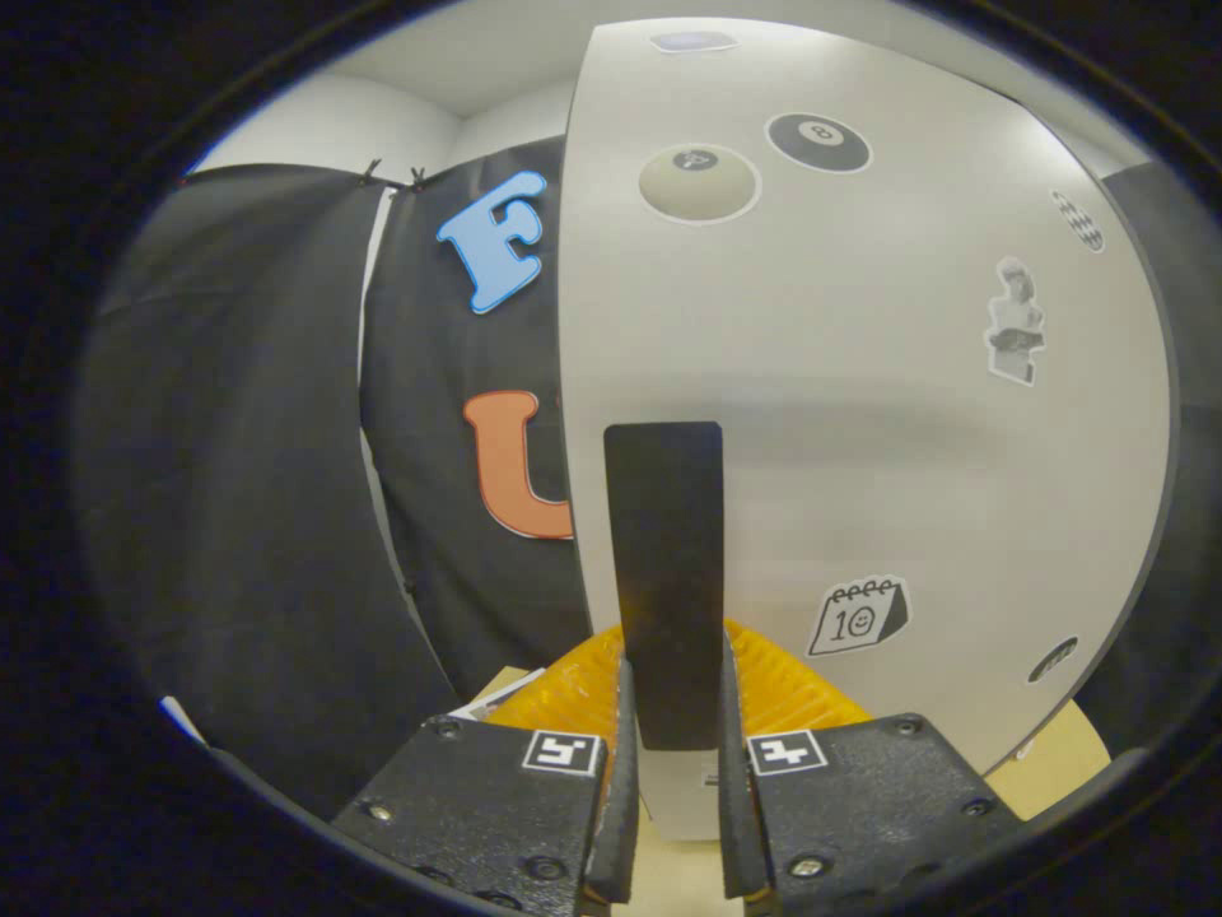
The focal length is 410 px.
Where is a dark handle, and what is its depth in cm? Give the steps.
Location: (663, 573)
Edges: (618, 588), (722, 585)
Size in the image = √((722 - 618)² + (588 - 585)²) = 104 px
Real size ≈ 3.2 cm
Depth = focal length · real size / size in the image = 410 · 3.2 / 104 = 12.6 cm
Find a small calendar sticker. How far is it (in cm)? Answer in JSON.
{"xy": [857, 617], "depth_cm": 16.1}
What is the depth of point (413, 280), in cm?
67.5
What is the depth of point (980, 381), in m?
0.141
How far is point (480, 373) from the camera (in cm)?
68.6
